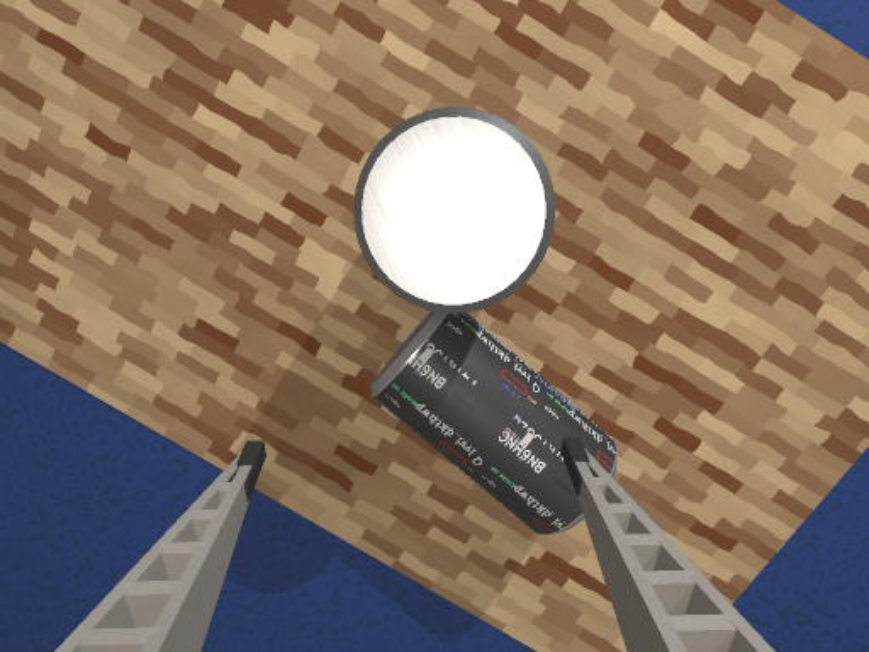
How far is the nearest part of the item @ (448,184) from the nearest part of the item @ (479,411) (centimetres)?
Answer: 0.6
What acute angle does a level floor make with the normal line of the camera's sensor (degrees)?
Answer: 78
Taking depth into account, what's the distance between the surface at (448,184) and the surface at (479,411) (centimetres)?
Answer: 11.1
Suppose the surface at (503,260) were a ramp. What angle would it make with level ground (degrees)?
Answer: 0
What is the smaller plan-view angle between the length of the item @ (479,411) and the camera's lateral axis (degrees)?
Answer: 40
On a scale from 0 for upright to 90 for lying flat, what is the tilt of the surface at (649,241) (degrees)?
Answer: 90
